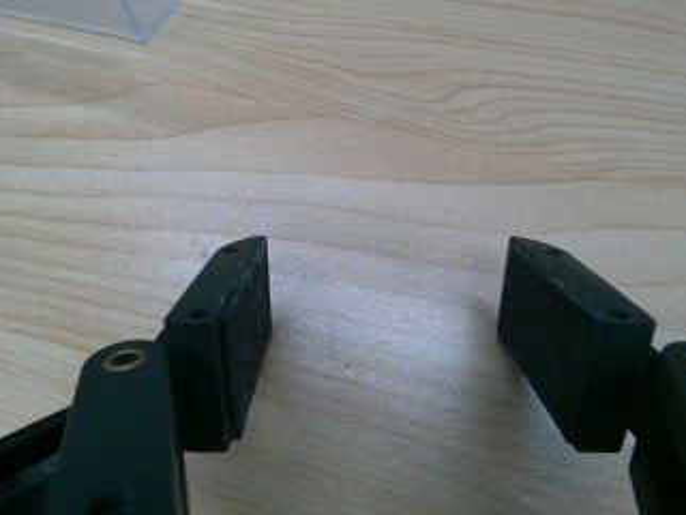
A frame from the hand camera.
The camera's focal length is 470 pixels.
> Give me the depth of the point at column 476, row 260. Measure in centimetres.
I'd estimate 11.9 centimetres.
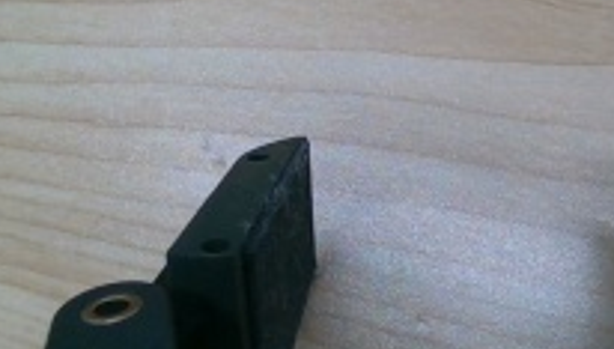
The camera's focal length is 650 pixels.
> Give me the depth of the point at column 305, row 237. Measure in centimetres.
I'd estimate 9.3 centimetres.
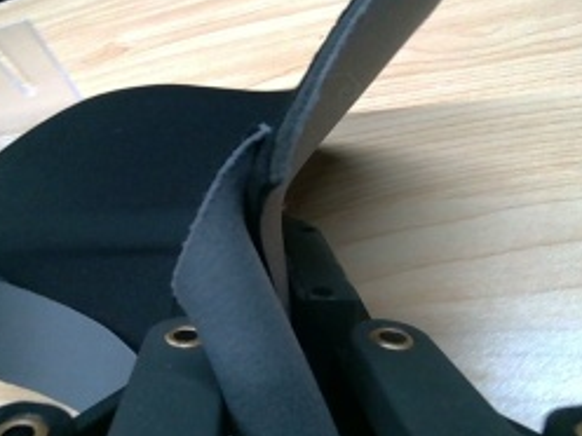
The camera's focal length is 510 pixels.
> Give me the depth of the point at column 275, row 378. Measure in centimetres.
I'd estimate 6.3 centimetres.
